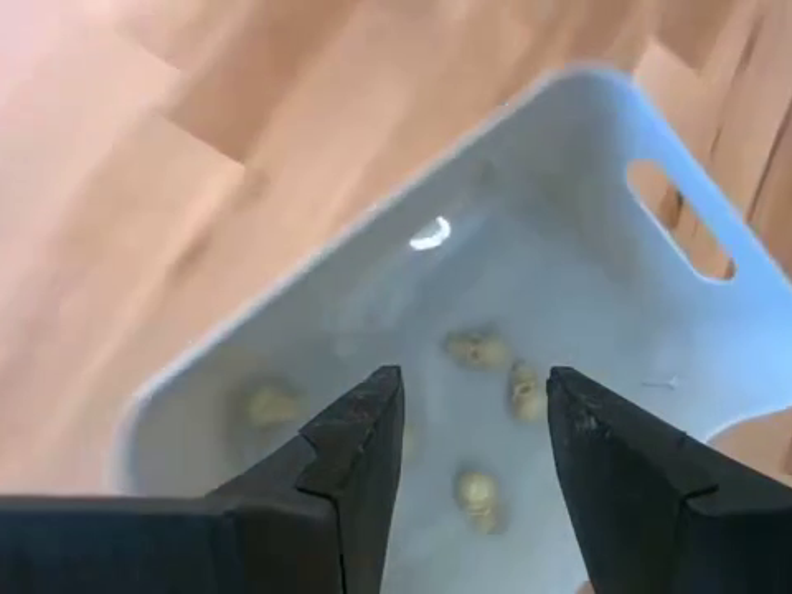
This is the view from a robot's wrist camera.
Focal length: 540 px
To keep a napkin apart from the tiny skull at (x=525, y=390), which side of the photo, right or left, should it be placed on? left
If this photo were mirrored side-to-side, on which side of centre would the tiny skull at (x=525, y=390) be: right or left? left
